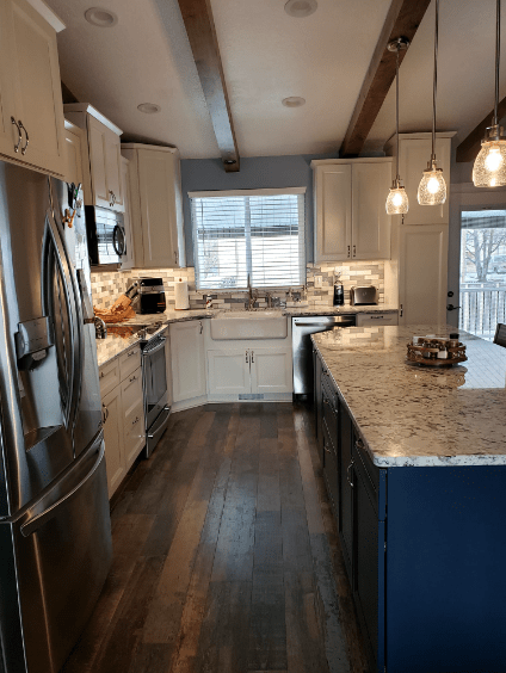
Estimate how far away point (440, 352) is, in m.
2.379
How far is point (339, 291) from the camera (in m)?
5.277
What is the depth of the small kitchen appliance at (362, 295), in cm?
525.4
